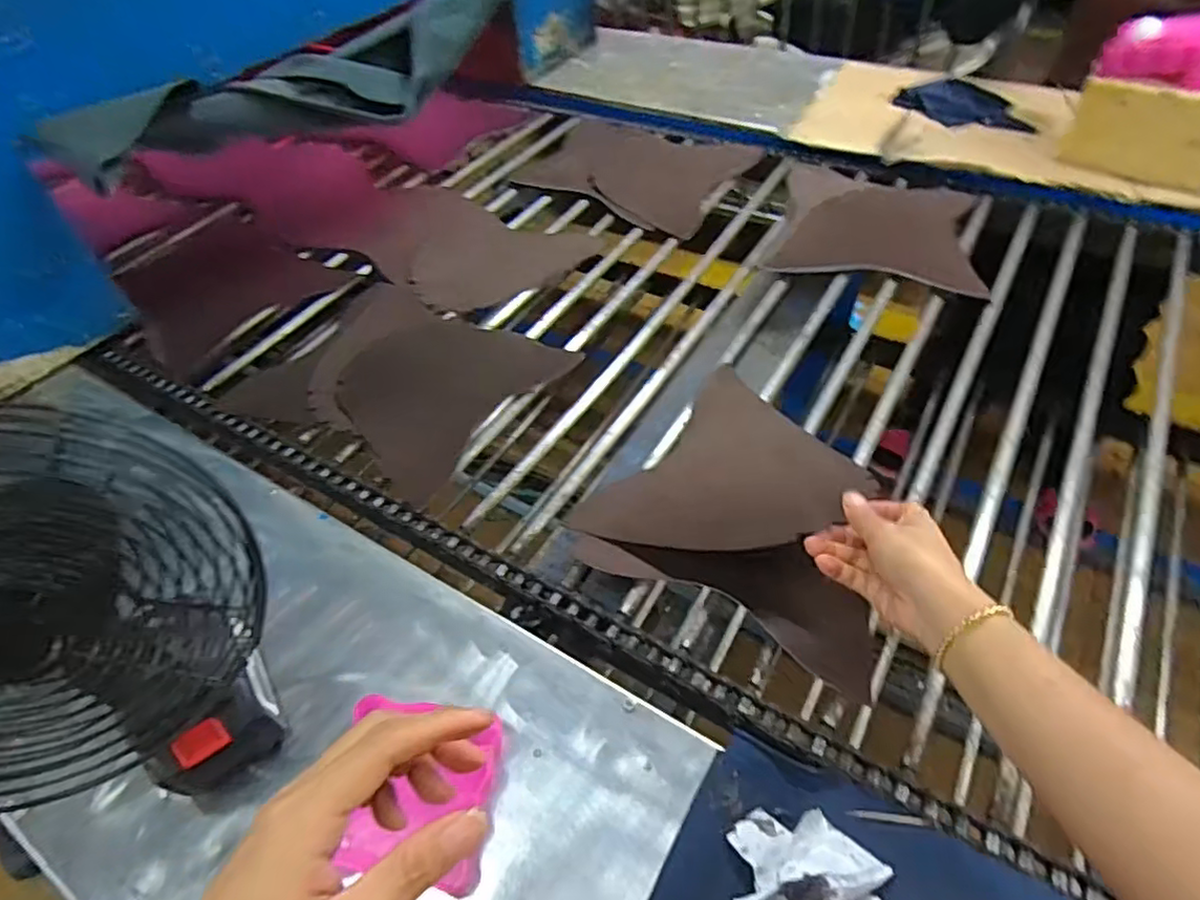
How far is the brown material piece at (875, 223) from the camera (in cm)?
87.8
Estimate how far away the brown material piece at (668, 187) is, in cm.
102.5
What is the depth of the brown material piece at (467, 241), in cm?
92.8
